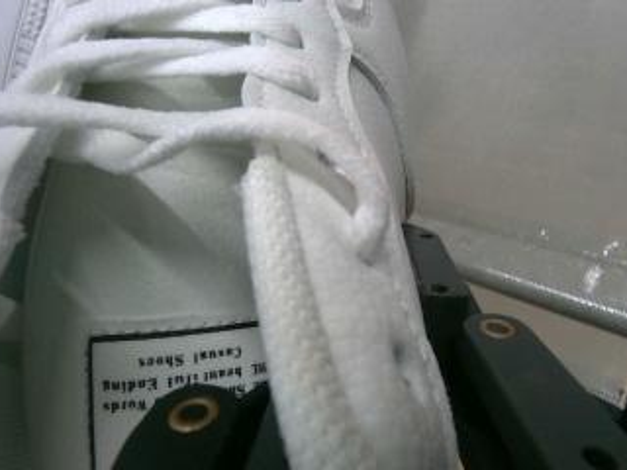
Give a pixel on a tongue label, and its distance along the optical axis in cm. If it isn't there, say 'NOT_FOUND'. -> column 173, row 376, 9.1 centimetres
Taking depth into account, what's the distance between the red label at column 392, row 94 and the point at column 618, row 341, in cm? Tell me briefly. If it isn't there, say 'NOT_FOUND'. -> NOT_FOUND
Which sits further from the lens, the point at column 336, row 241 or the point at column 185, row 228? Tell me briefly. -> The point at column 185, row 228 is farther.
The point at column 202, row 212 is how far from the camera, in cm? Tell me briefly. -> 9.1 centimetres or so.
